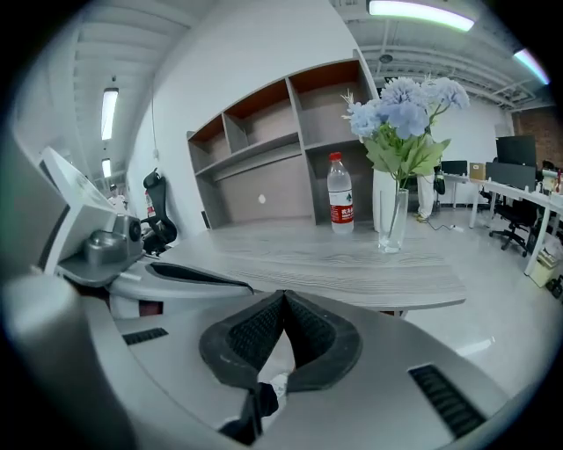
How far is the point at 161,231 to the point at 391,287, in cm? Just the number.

161.8

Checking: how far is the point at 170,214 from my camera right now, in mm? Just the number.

1332

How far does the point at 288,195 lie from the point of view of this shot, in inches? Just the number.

24.6

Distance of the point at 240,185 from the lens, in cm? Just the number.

71.4

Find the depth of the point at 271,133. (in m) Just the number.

0.541

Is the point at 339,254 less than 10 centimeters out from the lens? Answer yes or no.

no

